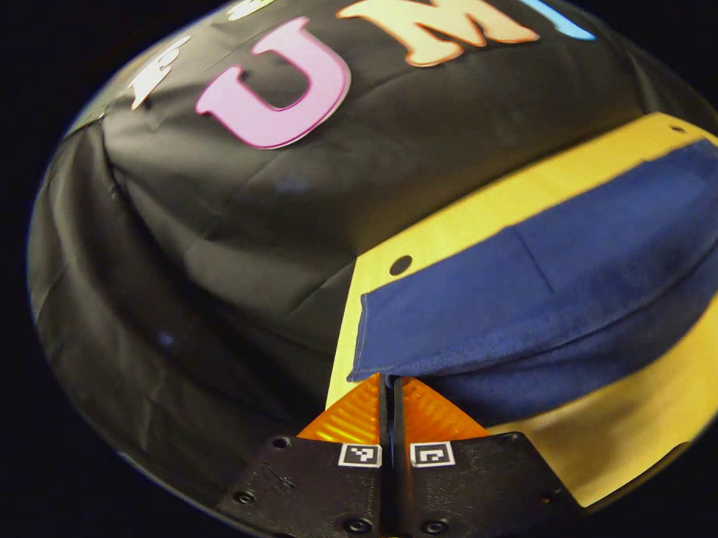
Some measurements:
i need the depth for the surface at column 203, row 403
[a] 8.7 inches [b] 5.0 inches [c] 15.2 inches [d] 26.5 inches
c
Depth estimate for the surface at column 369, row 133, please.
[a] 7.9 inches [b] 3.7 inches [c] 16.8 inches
c
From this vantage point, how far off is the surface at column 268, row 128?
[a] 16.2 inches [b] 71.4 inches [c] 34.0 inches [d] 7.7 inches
a
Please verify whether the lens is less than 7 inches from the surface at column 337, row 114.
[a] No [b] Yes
a
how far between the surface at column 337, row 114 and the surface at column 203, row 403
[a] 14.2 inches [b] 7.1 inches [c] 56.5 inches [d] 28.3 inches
d
